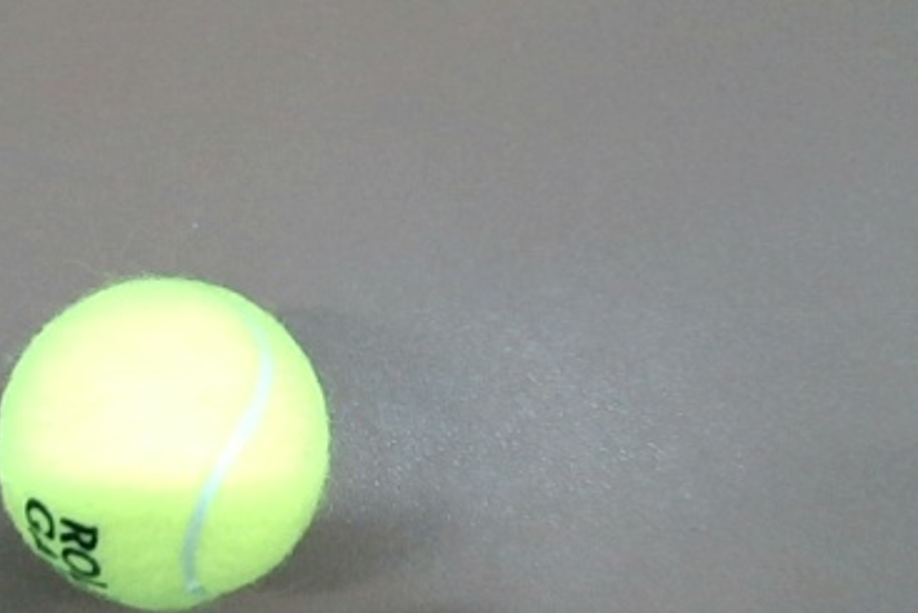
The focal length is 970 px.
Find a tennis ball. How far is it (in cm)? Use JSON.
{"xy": [158, 426], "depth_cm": 17.6}
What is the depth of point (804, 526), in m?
0.24
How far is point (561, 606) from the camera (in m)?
0.23
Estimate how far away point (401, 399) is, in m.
0.24
